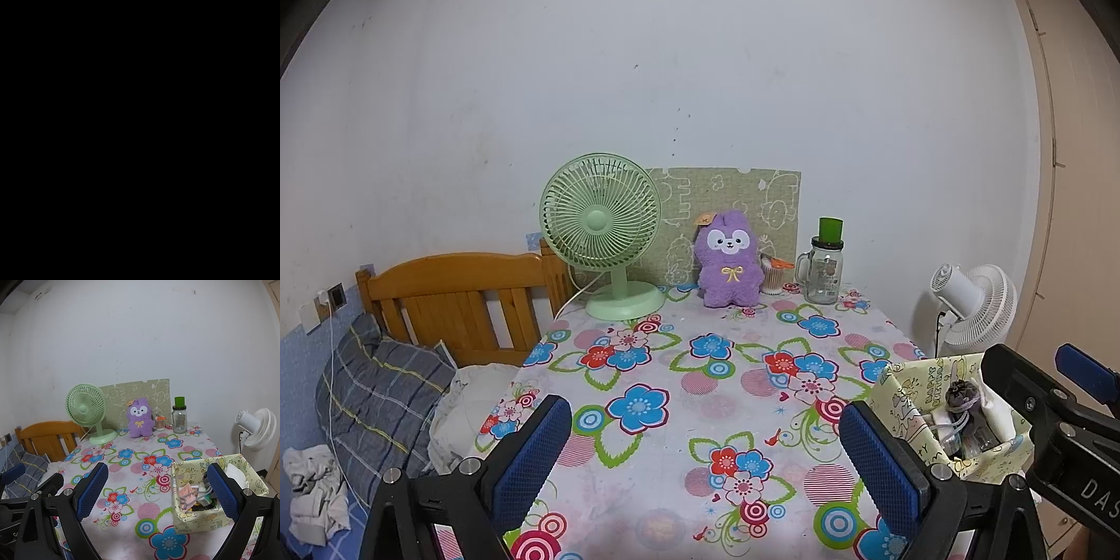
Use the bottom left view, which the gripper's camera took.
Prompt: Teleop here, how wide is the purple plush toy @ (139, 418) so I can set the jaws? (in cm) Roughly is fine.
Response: about 13 centimetres

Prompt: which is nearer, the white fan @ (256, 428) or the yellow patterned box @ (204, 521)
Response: the yellow patterned box

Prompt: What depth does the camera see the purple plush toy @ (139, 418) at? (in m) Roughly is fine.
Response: about 0.69 metres

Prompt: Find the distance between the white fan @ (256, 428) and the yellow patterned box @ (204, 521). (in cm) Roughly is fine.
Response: about 71 centimetres

